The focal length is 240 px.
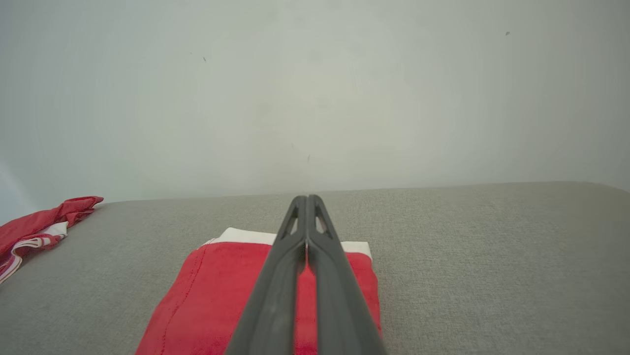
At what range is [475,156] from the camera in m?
0.51

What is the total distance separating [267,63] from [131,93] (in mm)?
369

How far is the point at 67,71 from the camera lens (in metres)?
0.59

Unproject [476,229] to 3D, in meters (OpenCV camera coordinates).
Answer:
(0.183, 0.038, 0.270)

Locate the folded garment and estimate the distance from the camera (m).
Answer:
(211, 296), 0.186 m

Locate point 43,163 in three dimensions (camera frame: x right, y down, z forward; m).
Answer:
(-0.914, -0.110, 0.768)

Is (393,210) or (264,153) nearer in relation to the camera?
(393,210)

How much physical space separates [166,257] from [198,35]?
461 millimetres

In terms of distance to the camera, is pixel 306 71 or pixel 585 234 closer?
pixel 585 234

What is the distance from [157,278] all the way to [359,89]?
46.9 centimetres

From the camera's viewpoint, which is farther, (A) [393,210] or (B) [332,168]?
(B) [332,168]

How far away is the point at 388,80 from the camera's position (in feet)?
1.56

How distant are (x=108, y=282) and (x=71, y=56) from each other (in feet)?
2.13

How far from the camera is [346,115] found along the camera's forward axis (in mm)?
521

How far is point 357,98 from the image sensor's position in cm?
50.1

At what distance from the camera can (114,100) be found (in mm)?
605

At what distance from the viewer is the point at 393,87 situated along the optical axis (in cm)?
48.0

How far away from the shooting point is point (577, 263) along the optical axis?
0.697 feet
